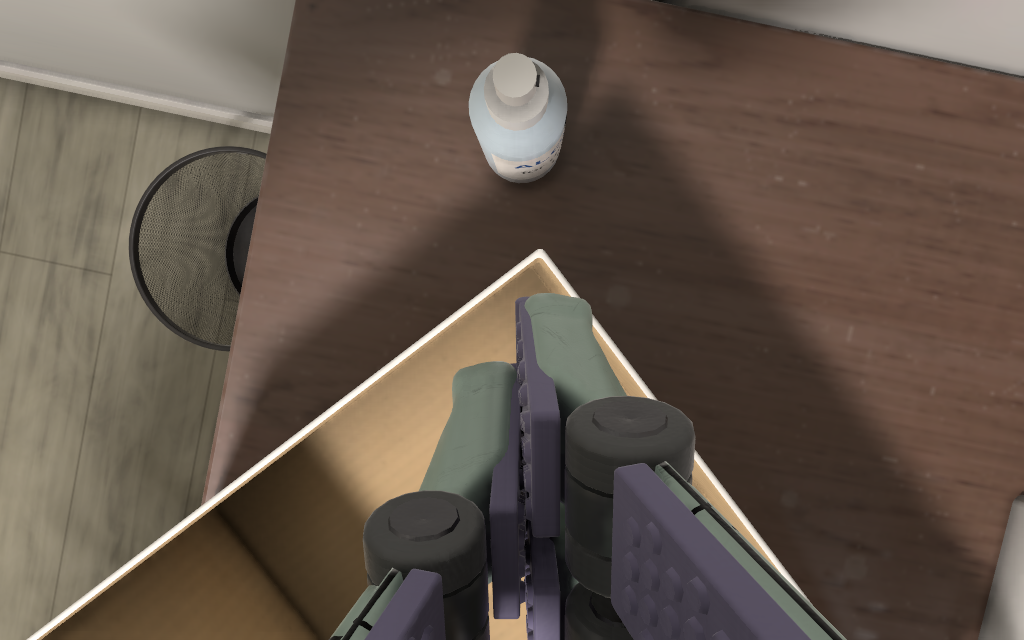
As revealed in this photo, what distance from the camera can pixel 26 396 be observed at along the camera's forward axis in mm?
1258

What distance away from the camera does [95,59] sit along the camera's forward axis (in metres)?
0.948

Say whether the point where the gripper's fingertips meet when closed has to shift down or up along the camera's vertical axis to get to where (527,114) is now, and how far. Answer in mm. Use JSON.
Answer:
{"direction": "up", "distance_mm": 97}

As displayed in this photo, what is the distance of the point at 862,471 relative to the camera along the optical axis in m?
0.405

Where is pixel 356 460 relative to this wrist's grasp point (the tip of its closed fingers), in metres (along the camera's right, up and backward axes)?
(-0.085, -0.054, -0.274)

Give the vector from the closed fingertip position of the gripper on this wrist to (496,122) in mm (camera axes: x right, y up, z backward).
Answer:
(-8, 98, -163)

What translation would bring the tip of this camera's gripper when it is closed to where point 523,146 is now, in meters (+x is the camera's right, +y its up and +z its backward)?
(0.003, 0.091, -0.172)

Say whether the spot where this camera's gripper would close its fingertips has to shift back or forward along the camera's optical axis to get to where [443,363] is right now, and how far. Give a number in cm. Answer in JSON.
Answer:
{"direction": "forward", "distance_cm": 27.1}

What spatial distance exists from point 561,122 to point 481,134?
1.28 inches

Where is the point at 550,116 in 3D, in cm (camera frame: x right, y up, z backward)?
(1.5, 8.0, -29.6)

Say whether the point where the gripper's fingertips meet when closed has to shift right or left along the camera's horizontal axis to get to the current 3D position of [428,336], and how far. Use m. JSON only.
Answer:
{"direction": "left", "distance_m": 0.029}

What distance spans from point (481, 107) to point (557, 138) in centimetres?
3.6

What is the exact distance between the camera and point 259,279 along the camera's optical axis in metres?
0.402

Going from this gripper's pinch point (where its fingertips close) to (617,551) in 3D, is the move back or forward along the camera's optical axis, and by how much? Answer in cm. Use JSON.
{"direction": "back", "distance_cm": 4.8}

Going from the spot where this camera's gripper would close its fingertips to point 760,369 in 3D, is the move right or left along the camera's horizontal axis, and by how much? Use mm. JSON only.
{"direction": "right", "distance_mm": 131}

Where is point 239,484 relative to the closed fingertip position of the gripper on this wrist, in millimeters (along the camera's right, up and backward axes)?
(-92, -33, -121)

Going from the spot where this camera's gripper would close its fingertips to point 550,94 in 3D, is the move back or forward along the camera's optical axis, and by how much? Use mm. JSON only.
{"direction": "forward", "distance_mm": 166}

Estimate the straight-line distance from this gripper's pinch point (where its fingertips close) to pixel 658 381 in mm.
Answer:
285

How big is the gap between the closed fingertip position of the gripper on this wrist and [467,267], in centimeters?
27.7

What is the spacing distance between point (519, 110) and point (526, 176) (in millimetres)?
89
